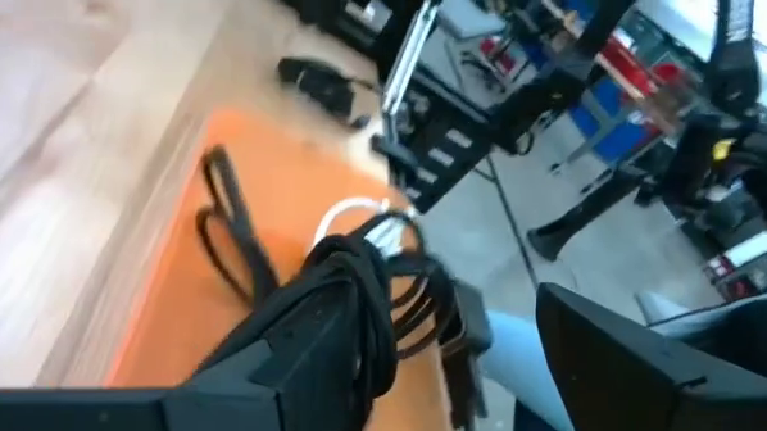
Looking through the camera, the tray at (172, 295) is about 0.204 meters away.
The tray at (172, 295) is positioned to the gripper's left.
